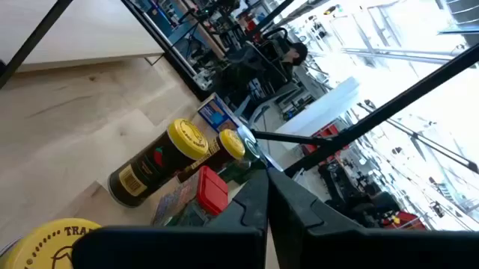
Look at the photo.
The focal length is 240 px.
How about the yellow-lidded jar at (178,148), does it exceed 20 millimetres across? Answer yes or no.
yes
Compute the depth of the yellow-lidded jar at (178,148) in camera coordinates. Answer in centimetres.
24.2 centimetres
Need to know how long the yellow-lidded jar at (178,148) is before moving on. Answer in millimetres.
118 millimetres
